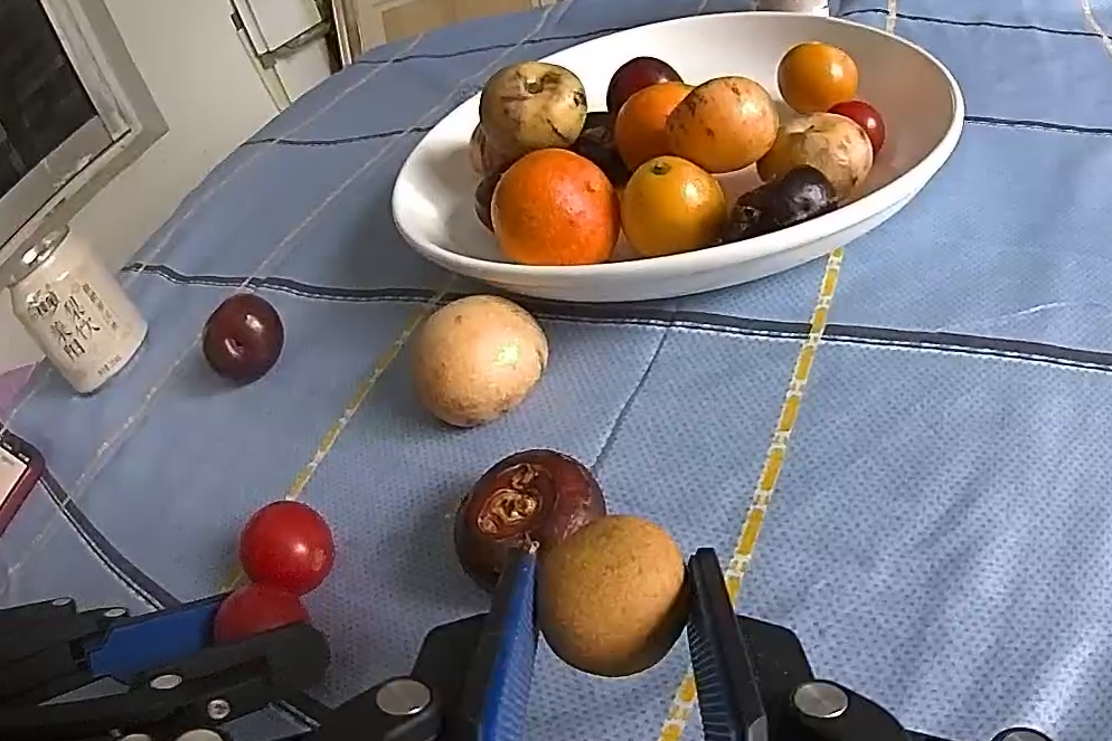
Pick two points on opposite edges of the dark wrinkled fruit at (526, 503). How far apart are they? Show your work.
Physical size ≈ 4.0 cm
Edge pixels: (456, 549), (584, 467)
Apparent size = sqrt((584 - 456)^2 + (549 - 467)^2) = 152 px
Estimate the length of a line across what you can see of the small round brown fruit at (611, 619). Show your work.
Physical size ≈ 2.9 cm
Edge pixels: (611, 514), (611, 676)
Apparent size = 676 - 514 = 162 px
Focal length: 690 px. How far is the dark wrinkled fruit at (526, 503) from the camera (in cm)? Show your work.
Depth = focal length * physical size / apparent size = 690 * 4.0 / 152 = 18.2 cm
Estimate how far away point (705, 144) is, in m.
0.224
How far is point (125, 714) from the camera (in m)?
0.104
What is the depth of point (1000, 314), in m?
0.204
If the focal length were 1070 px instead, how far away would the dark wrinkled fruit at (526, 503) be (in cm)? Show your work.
Depth = focal length * physical size / apparent size = 1070 * 4.0 / 152 = 28.2 cm
